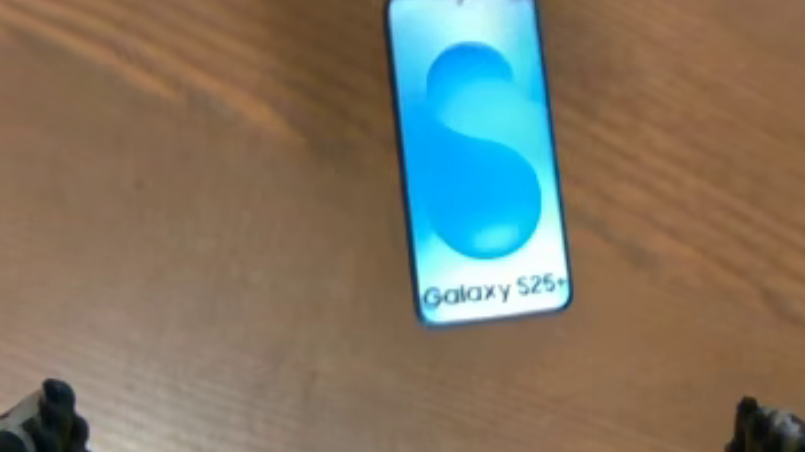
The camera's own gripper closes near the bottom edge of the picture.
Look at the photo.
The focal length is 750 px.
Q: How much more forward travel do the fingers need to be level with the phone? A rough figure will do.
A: ~10 inches
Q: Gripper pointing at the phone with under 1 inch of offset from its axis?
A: nope
